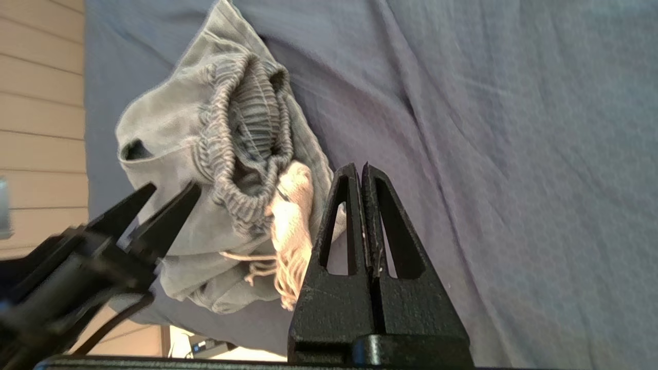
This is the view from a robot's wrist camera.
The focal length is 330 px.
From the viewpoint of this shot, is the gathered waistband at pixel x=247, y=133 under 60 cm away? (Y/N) Y
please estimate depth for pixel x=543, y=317 25.6 cm
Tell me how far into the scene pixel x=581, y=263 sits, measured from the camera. 24.6 cm
